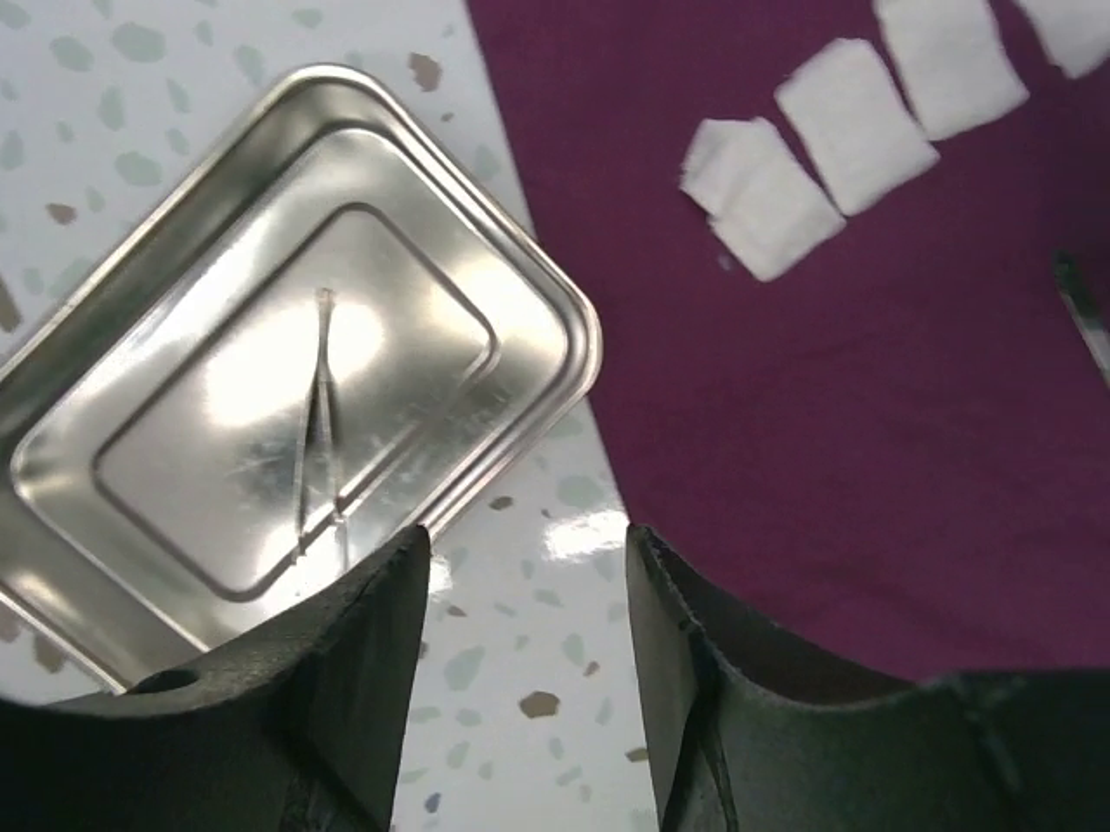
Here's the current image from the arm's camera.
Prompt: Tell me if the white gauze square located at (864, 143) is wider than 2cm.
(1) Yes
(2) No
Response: 1

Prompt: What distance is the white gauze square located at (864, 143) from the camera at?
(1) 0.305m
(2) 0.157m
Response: 1

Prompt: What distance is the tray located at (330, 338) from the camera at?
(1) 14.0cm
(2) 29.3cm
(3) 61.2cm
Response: 2

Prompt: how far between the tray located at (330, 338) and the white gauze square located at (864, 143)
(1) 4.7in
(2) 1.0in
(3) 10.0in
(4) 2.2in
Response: 3

